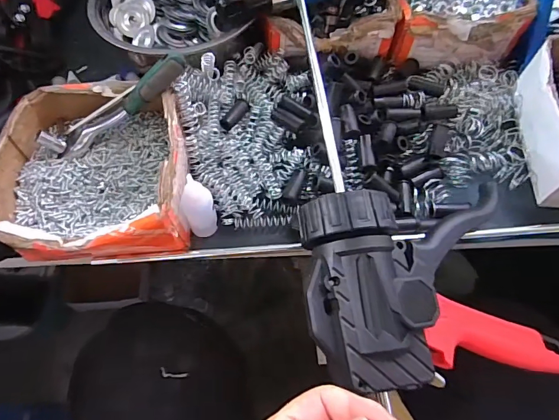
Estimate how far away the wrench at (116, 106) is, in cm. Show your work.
Edge pixels: (47, 151), (186, 67)
Actual size parallel to the image plane ≈ 14.5 cm
Apparent size = √((186 − 47)² + (151 − 67)²) = 162 px
Focal length ≈ 400 px
Depth = focal length × actual size / apparent size = 400 × 14.5 / 162 = 35.8 cm
